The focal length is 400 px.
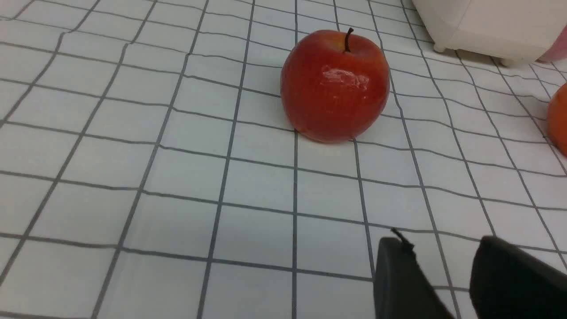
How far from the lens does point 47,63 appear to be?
29.9 cm

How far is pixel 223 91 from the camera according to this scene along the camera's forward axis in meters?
0.33

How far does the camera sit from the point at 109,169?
24.4 cm

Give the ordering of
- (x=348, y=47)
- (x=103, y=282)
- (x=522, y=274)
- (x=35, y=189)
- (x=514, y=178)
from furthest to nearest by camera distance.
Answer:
1. (x=514, y=178)
2. (x=348, y=47)
3. (x=35, y=189)
4. (x=103, y=282)
5. (x=522, y=274)

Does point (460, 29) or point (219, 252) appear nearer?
point (219, 252)

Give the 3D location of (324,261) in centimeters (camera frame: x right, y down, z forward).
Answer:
(2.2, 5.7, 23.6)

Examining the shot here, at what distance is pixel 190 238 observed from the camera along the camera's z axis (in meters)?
0.22

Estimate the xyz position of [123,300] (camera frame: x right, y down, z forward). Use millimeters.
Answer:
(-77, 65, 191)

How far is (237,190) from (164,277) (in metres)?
0.07

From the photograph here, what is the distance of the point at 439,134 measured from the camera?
364mm

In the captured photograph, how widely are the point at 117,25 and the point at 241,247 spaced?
249 mm

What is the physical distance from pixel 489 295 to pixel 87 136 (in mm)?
243

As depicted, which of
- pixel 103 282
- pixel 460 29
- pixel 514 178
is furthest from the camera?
pixel 460 29

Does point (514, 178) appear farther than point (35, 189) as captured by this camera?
Yes

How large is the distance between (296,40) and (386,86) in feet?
0.61

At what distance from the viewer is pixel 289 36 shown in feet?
1.41

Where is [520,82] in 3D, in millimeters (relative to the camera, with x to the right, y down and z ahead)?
(284, -100, 487)

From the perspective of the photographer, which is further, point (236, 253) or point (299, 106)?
point (299, 106)

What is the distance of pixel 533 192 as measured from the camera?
1.103 feet

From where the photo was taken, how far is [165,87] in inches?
12.34

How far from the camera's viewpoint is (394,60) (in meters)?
0.45

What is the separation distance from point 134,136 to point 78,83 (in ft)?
0.22

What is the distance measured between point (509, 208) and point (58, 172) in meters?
0.32
